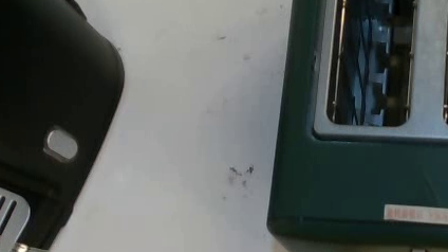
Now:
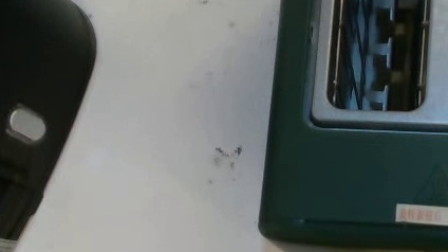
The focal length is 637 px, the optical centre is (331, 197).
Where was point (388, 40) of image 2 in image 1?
[384, 70]
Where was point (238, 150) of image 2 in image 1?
[250, 170]
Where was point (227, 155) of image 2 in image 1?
[240, 174]
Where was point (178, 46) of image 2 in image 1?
[197, 76]
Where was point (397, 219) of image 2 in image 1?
[385, 217]
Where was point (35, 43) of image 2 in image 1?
[71, 72]
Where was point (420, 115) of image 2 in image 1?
[405, 130]
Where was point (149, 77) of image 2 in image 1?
[171, 104]
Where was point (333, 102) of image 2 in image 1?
[332, 119]
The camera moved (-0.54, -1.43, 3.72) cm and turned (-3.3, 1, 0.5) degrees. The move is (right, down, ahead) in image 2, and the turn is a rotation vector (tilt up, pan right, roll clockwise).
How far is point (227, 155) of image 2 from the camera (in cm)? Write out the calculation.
In image 1: (240, 174)
Lens distortion: small
Corrected for the turn = (240, 174) rotated by (3.3, -1, -0.5) degrees = (228, 138)
Disparity in y = 138 − 155 = -17 px
Pixels from centre = 138 − 197 = -59 px
Depth = (focal length × move down − pixels from centre × move ahead) ÷ disparity = (637 × (-1.43) − (-59) × 3.72) ÷ (-17) = (-910.91 − (-219.48)) ÷ (-17) = -691.43 ÷ (-17) = 40.7 cm
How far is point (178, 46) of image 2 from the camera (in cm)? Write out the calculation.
In image 1: (197, 76)
Lens distortion: small
Corrected for the turn = (197, 76) rotated by (3.3, -1, -0.5) degrees = (182, 38)
Disparity in y = 38 − 46 = -8 px, too small to triangulate
Depth ≈ 42.2 cm
